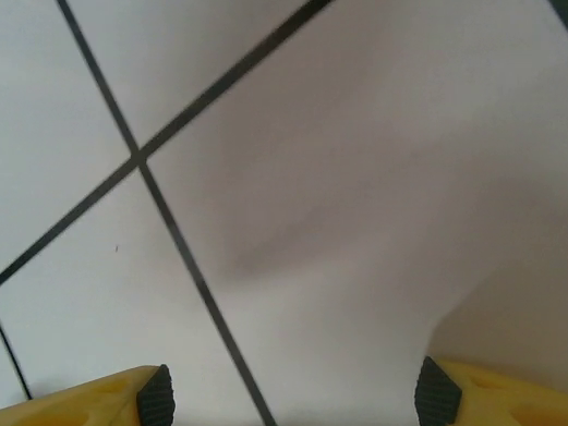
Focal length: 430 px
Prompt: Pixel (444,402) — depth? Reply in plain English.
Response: Approximately 7.9 cm.

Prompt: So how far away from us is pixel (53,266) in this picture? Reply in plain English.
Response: It's about 14.6 cm away.

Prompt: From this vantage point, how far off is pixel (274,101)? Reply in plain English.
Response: Maybe 10.3 cm.

